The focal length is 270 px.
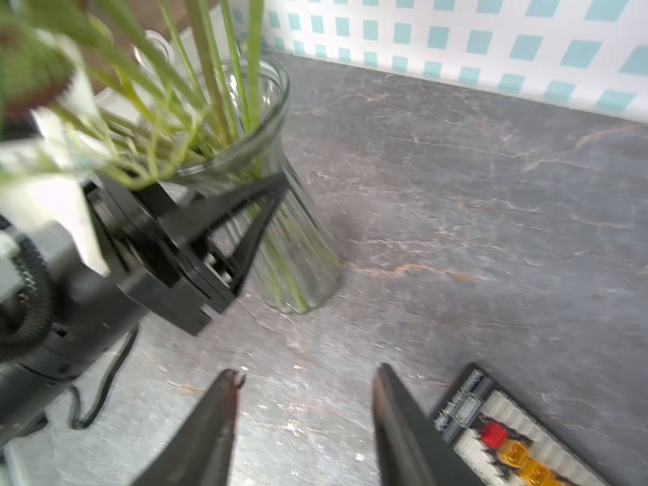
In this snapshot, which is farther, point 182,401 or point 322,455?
point 182,401

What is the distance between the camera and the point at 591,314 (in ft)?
0.891

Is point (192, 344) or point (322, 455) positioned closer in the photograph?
point (322, 455)

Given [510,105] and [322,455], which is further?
[510,105]

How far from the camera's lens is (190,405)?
0.281 meters

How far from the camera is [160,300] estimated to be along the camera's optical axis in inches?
5.07

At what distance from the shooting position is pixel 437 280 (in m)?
0.307

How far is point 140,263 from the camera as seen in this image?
0.120m

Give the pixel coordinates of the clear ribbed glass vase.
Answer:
(298, 252)

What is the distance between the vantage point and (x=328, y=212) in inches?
14.65

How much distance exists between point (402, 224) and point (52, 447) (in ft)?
1.516

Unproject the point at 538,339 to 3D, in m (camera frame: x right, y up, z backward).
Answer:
(0.194, -0.081, -0.268)

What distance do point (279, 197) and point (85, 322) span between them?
0.122 meters

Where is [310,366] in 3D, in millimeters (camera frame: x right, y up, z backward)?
(-15, -119, -284)

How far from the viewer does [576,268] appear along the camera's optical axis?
29.2cm

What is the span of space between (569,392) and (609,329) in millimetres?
67

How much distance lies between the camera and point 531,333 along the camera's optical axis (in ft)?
0.889

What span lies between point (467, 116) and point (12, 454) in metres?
0.692
